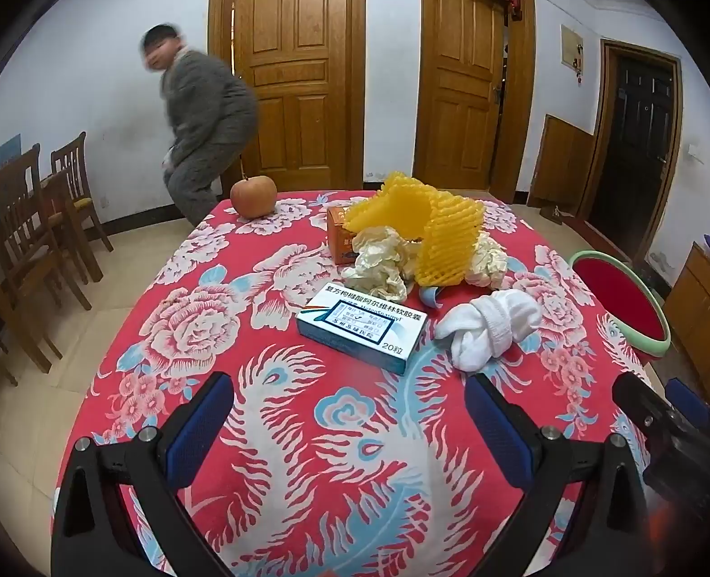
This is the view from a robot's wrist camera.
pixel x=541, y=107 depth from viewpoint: 150 cm
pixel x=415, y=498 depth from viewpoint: 12 cm
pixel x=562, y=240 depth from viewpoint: 161 cm
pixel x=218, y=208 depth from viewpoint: 43 cm
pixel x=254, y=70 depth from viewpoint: 140 cm
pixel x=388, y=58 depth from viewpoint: 129 cm
